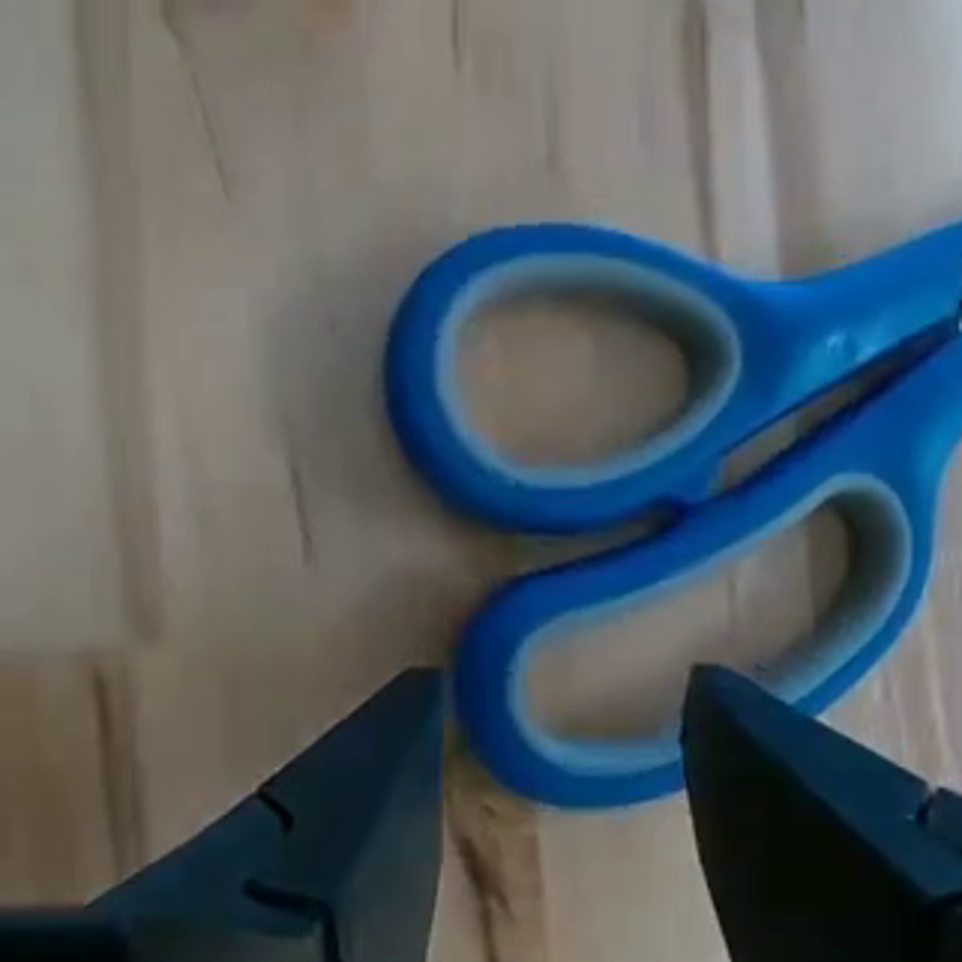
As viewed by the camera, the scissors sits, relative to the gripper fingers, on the right.
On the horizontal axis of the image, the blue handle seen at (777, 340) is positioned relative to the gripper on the right.
